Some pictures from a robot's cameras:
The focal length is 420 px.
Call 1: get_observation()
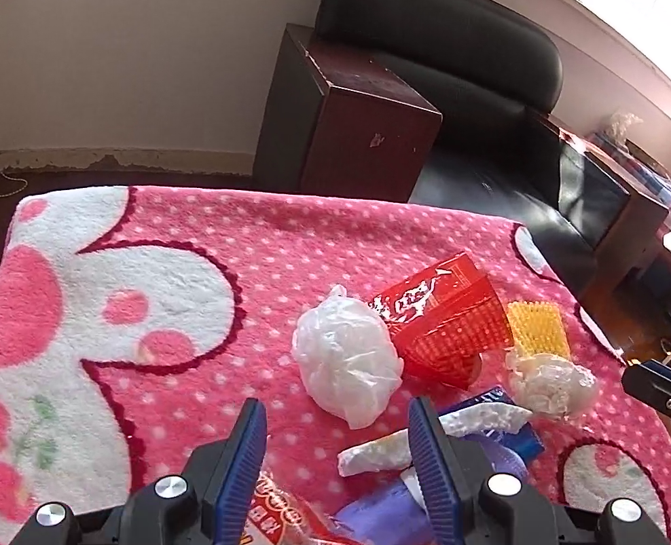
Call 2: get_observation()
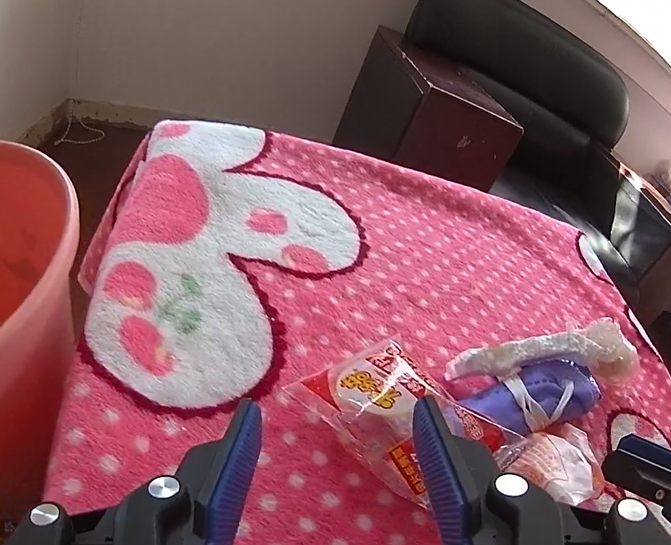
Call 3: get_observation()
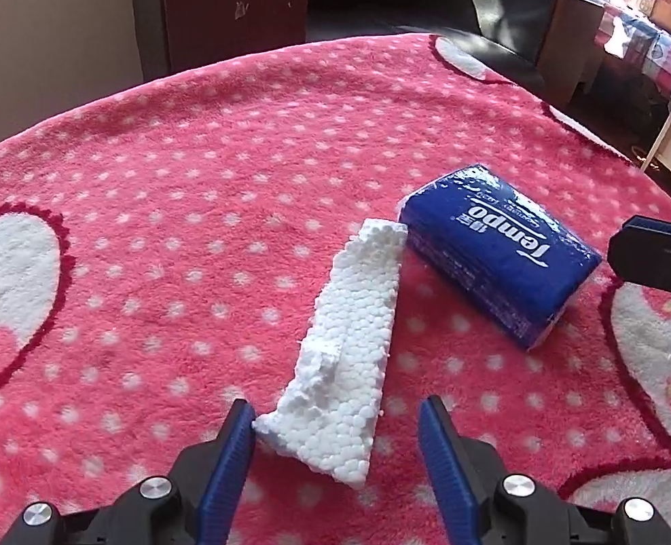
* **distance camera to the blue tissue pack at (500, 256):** 14.3 cm
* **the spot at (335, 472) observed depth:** 10.3 cm
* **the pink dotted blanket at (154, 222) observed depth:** 17.7 cm
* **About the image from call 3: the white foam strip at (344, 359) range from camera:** 12.6 cm
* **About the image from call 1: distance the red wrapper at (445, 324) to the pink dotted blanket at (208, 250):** 17.9 cm
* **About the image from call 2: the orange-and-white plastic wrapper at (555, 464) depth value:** 16.8 cm
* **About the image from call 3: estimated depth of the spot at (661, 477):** 11.1 cm
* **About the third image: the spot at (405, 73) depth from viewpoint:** 28.9 cm
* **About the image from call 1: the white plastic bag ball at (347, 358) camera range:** 20.0 cm
